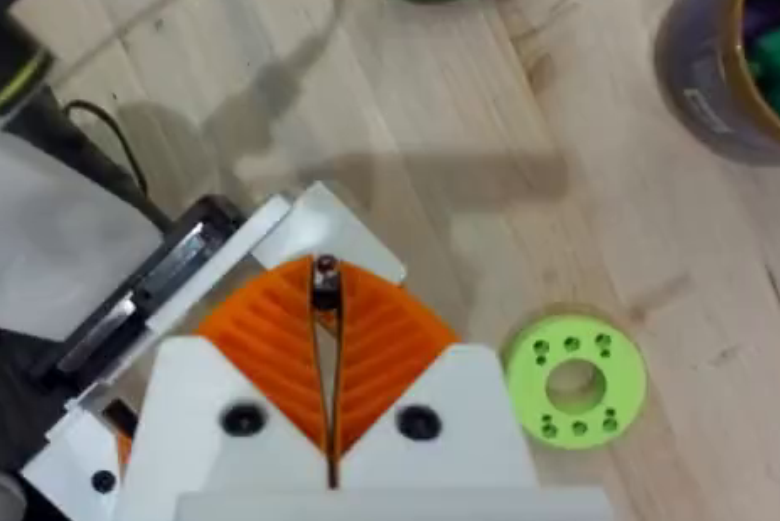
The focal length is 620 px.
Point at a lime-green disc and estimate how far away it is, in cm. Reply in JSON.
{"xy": [570, 346], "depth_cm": 40.1}
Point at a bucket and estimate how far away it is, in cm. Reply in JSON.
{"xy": [723, 110], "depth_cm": 32.4}
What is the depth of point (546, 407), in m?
0.401
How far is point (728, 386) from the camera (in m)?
0.409
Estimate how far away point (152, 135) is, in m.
0.419
